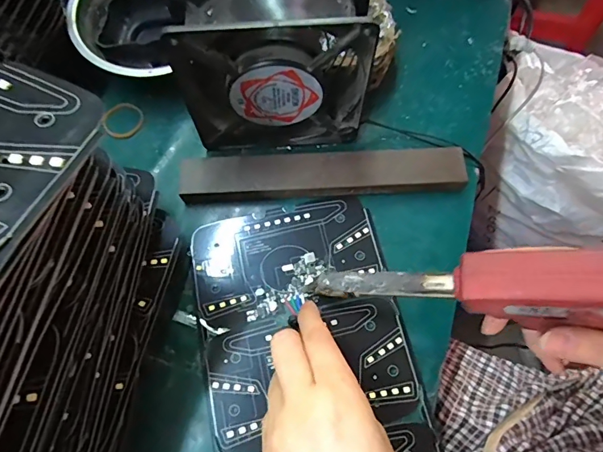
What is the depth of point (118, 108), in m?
0.341
